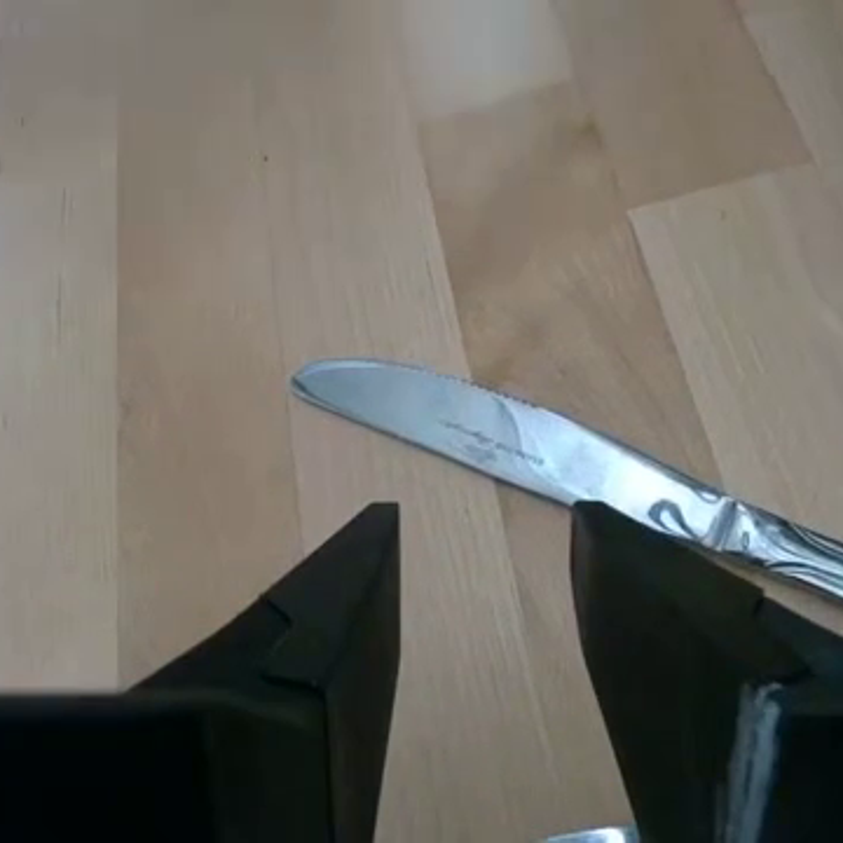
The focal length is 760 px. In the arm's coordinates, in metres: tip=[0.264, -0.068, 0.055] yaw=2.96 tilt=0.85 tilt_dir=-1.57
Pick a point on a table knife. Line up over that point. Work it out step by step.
Table knife: pixel (605, 478)
Where the gripper would land: (518, 627)
Offset right in the image ≈ 0.021 m
Offset up in the image ≈ 0.029 m
Image right, in the arm's axes = (cos(yaw), sin(yaw)) = (cos(2.96), sin(2.96)) = (-0.984, 0.181)
Image up, in the arm's axes = (-sin(yaw), cos(yaw)) = (-0.181, -0.984)
Move = offset right * image right + offset up * image up = 0.021 * (-0.984, 0.181) + 0.029 * (-0.181, -0.984) = (-0.026, -0.025) m
New position = tip + move = (0.264, -0.068) + (-0.026, -0.025) = (0.238, -0.093) m
Distance to move = sqrt((-0.026)^2 + (-0.025)^2) = 0.036 m
Lined up already (within 0.02 m)? 0.036 >= 0.02, so no
